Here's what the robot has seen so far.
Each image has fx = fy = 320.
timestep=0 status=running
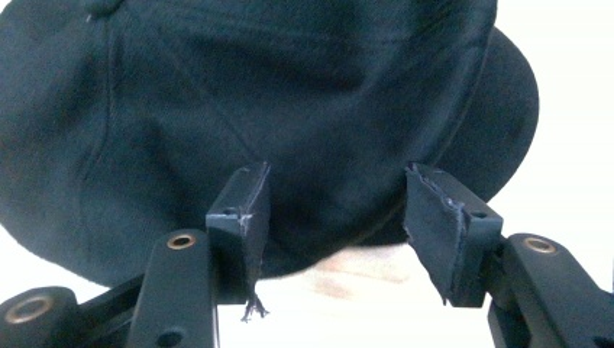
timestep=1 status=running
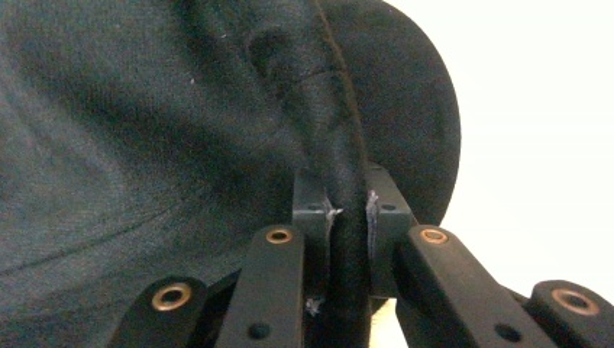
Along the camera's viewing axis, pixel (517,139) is 17 centimeters out.
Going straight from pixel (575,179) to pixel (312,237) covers 17 centimeters.
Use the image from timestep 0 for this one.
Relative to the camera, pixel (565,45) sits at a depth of 21 centimeters.
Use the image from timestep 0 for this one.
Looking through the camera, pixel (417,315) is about 18 centimeters away.
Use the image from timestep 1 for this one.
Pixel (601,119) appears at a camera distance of 17 centimeters.
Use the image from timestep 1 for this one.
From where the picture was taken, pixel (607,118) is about 17 centimeters away.
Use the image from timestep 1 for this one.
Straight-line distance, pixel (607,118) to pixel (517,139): 5 centimeters.
